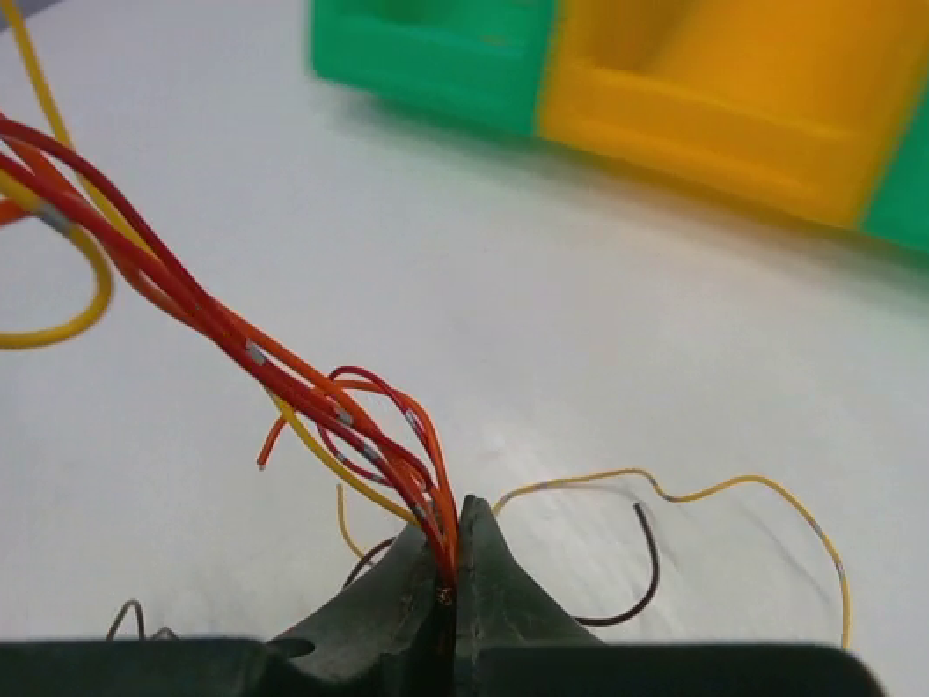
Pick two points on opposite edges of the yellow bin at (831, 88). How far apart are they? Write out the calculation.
True size ~ 12.4 cm
Edges: (541, 113), (908, 113)
Size in pixels = 908 - 541 = 367 px
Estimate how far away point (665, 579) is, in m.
0.21
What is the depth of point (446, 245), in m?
0.29
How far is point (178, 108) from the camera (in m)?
0.36
